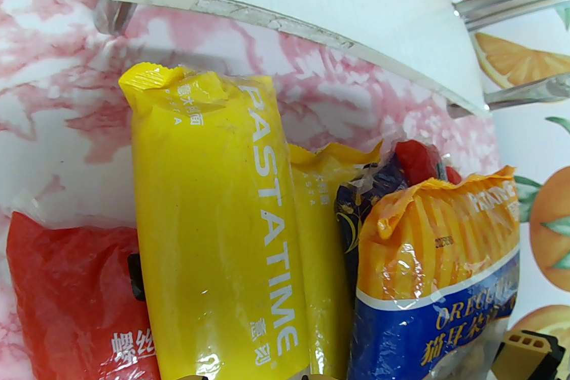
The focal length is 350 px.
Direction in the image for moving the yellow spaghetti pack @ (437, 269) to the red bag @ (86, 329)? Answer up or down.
down
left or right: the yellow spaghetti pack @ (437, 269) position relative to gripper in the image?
right
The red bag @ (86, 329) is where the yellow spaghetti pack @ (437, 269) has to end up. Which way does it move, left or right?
left
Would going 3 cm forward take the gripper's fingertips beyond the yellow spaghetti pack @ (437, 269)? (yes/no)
no
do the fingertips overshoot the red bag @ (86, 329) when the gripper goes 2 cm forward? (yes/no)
no
